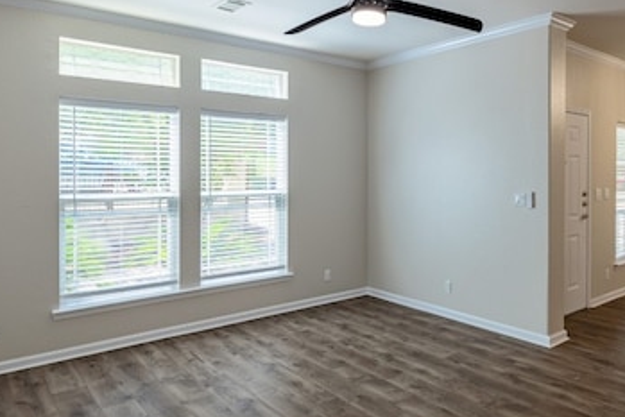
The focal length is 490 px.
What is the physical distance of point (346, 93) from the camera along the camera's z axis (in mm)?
5739

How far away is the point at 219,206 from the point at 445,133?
2371mm

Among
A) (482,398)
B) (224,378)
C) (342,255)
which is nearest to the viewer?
(482,398)

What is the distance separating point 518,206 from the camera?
4214 mm

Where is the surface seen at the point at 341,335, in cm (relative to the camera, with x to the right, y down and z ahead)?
(29, 115, 457)

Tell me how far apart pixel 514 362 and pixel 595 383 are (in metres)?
0.61

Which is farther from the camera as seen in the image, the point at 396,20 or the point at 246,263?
the point at 246,263

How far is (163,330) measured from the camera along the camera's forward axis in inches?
187

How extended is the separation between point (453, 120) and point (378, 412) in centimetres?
294

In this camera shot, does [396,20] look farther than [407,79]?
No

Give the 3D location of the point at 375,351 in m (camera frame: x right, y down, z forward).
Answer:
(0.55, 1.18, 4.12)

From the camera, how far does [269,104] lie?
205 inches

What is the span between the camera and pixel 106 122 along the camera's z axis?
174 inches

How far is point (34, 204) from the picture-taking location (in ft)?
13.7

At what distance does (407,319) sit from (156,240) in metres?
2.49

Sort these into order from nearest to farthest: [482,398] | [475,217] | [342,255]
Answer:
[482,398]
[475,217]
[342,255]

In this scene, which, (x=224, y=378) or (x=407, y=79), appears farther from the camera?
(x=407, y=79)

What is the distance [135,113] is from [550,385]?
13.1 ft

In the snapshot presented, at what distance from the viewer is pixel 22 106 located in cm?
409

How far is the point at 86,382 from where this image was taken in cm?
386

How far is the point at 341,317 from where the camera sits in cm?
513

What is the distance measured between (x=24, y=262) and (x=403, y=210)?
11.4 ft

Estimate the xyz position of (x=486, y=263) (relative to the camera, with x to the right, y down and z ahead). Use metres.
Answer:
(1.68, 0.53, 4.55)
